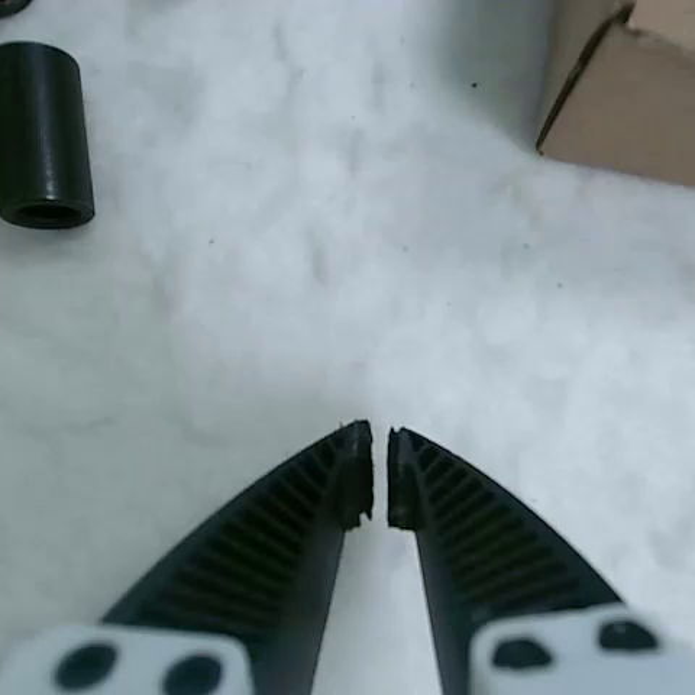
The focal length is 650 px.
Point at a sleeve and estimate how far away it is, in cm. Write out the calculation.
Location: (41, 135)
Endpoints: (30, 43), (47, 229)
Size in the image = √((47 − 30)² + (229 − 43)²) = 187 px
Actual size ≈ 3.9 cm
Distance = focal length × actual size / size in the image = 650 × 3.9 / 187 = 13.6 cm
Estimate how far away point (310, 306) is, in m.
0.151
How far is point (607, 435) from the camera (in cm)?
15.4
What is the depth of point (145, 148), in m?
0.152
